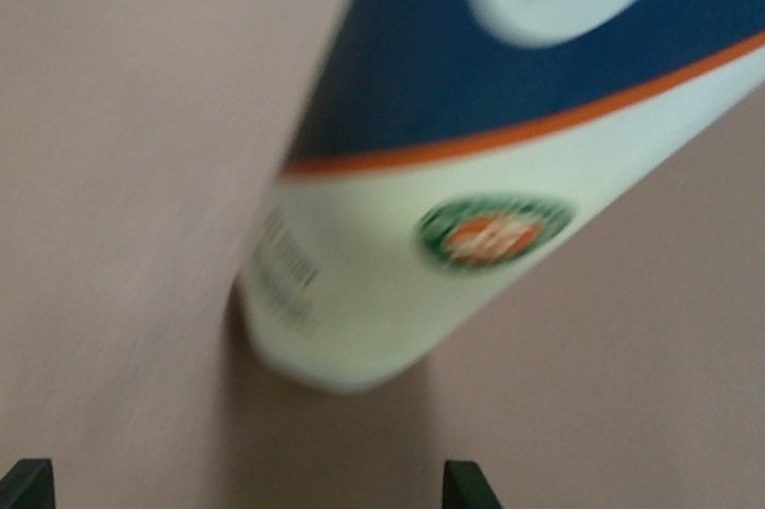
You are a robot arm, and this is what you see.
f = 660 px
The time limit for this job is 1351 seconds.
In the image, to point at the tube @ (505, 155), up or down for the end effector? Answer in a sentence. Head up to aim at the tube @ (505, 155).
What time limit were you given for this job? The time limit is 1351 seconds.
Should the TCP slide left or right to align with the tube @ (505, 155)? Answer in a sentence. The answer is right.
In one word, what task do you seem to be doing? Grasping
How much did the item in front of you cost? Can't tell from the photo.
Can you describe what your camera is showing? A blurry view of a white container with a dark blue section, an orange stripe and a green and orange oval logo, against a plain brownish-pink surface, with two dark gripper tips at the bottom edge.
